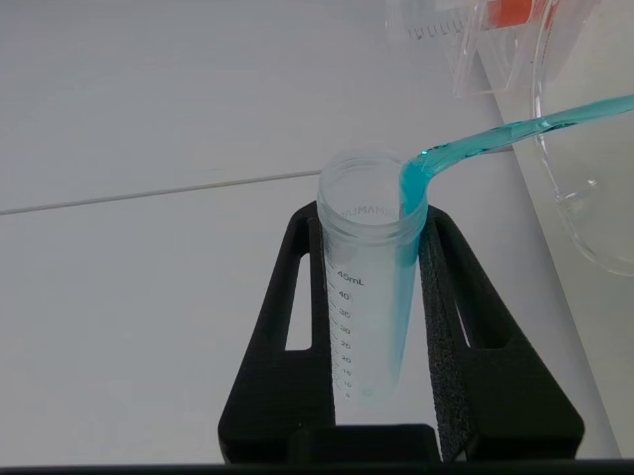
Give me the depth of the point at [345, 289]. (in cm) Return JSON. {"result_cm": 12.6}
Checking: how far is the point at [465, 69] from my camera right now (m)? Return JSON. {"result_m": 0.302}
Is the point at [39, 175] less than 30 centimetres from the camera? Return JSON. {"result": false}
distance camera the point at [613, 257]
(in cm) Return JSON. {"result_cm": 29.4}
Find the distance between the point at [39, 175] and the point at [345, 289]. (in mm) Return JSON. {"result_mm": 447}
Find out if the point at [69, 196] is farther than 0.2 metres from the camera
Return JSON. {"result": true}
